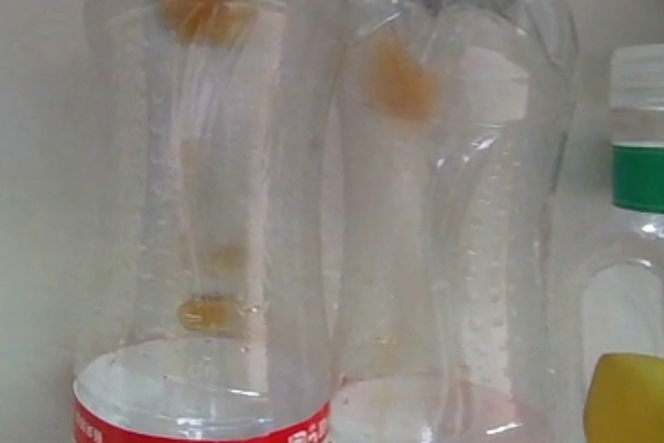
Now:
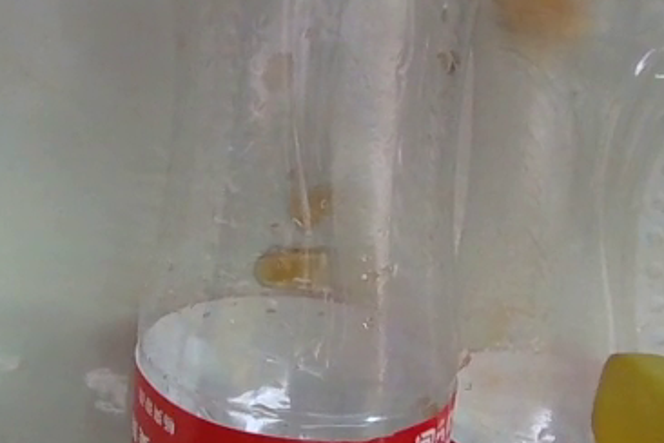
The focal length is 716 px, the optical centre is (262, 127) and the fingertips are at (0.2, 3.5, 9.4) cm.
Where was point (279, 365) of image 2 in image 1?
[179, 383]
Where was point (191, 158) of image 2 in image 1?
[112, 227]
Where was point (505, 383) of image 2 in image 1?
[372, 396]
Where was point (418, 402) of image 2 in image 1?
[290, 409]
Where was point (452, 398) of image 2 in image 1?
[324, 408]
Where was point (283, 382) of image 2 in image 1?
[184, 396]
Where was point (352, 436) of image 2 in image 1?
[237, 436]
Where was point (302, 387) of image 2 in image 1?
[197, 399]
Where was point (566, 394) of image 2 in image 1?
[421, 402]
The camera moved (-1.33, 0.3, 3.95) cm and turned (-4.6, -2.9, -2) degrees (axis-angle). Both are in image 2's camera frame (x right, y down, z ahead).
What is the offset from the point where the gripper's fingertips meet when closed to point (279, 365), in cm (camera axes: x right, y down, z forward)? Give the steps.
Match in image 1: (179, 383)
Lens distortion: small
Without the rotation = (179, 383) rotated by (4.6, 2.9, 2) degrees = (210, 316)
Shift in x = 210 - 279 = -69 px
Pixels from centre = 210 - 262 = -52 px
Depth = (focal length * move right - pixels from centre * move ahead) / shift = (716 * (-1.33) - (-52) * 3.95) / (-69) = (-952.28 - (-205.4)) / (-69) = -746.88 / (-69) = 10.8 cm
Right of the camera = (x - centre x) * depth / focal length = (279 - 262) * 10.8 / 716 = 0.3 cm
Down from the camera = (y - centre y) * depth / focal length = (365 - 127) * 10.8 / 716 = 3.6 cm
From the fingertips = (right, down, depth) - fingertips = (0.3, 3.6, 10.8) - (0.2, 3.5, 9.4) = (0.1, 0.1, 1.4) cm
Would the fingertips close on that exact spot? maybe
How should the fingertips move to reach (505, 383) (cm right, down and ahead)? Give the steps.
Match in image 1: (372, 396)
Lens distortion: small
Without the rotation = (372, 396) rotated by (4.6, 2.9, 2) degrees = (398, 338)
Shift in x = 398 - 505 = -107 px
Pixels from centre = 398 - 262 = 136 px
Depth = (focal length * move right - pixels from centre * move ahead) / shift = (716 * (-1.33) - 136 * 3.95) / (-107) = (-952.28 - 537.2) / (-107) = -1489.48 / (-107) = 13.9 cm
Right of the camera = (x - centre x) * depth / focal length = (505 - 262) * 13.9 / 716 = 4.7 cm
Down from the camera = (y - centre y) * depth / focal length = (383 - 127) * 13.9 / 716 = 5.0 cm
From the fingertips = (right, down, depth) - fingertips = (4.7, 5.0, 13.9) - (0.2, 3.5, 9.4) = (4.5, 1.5, 4.5) cm
Would the fingertips close on that exact spot? no
